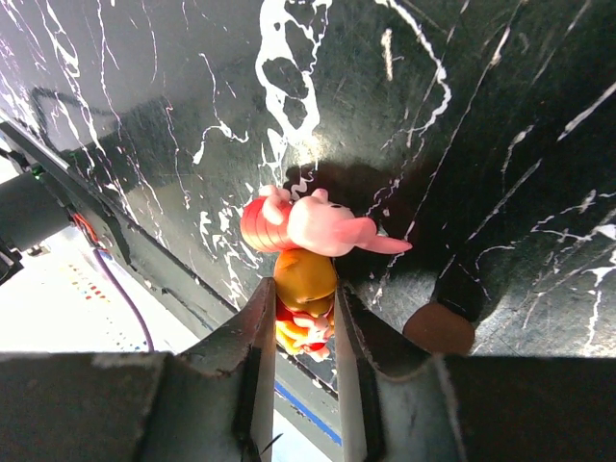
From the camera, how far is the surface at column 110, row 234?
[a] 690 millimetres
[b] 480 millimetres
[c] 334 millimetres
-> [c] 334 millimetres
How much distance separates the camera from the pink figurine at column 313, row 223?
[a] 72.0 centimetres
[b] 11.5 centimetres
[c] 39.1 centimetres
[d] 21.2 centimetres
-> [b] 11.5 centimetres
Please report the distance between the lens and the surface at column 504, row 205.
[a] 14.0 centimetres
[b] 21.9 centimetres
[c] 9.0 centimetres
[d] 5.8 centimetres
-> [c] 9.0 centimetres
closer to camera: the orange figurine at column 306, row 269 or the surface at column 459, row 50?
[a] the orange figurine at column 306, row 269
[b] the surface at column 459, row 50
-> [b] the surface at column 459, row 50
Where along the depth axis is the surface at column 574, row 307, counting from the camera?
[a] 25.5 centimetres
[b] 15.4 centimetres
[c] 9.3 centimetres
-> [c] 9.3 centimetres
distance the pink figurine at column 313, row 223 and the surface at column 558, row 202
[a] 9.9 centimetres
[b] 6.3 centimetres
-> [b] 6.3 centimetres
